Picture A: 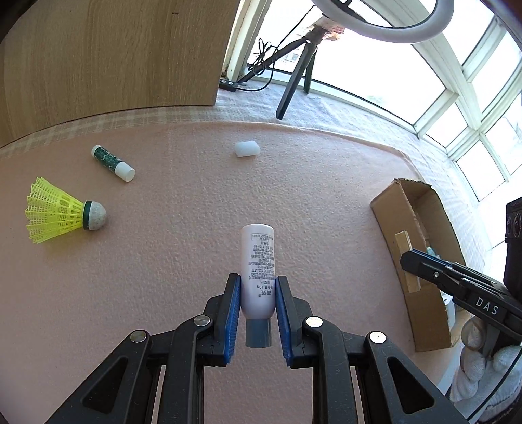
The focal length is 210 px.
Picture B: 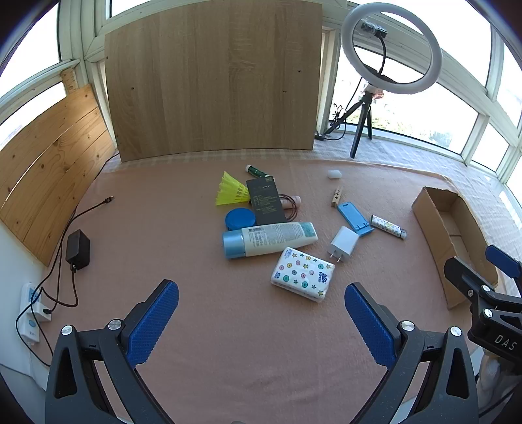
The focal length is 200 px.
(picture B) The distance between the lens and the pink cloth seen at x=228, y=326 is 0.231 m.
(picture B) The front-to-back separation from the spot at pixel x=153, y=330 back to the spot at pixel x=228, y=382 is 0.110 m.
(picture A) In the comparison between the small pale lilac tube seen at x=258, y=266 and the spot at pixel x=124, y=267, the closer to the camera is the small pale lilac tube seen at x=258, y=266.
